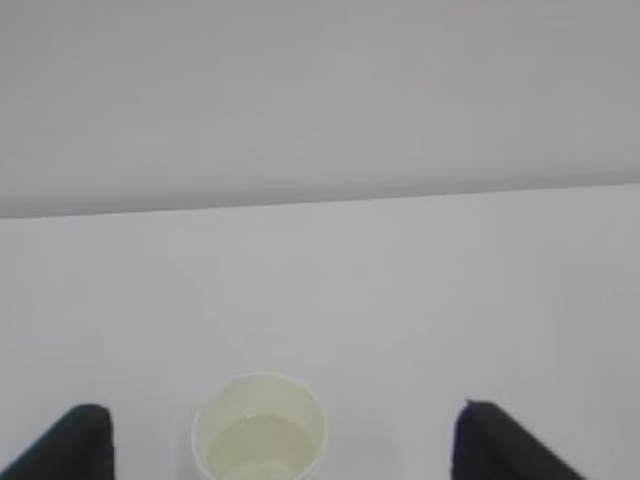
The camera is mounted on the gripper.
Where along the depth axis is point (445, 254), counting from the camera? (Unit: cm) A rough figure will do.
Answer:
Around 63 cm
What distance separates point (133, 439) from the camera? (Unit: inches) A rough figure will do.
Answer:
Around 19 in
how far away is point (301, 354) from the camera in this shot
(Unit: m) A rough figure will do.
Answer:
Around 0.54 m
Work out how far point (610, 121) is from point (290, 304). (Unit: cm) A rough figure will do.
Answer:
Around 32 cm
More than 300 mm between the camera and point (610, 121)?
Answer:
Yes
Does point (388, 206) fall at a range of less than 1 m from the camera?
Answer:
Yes
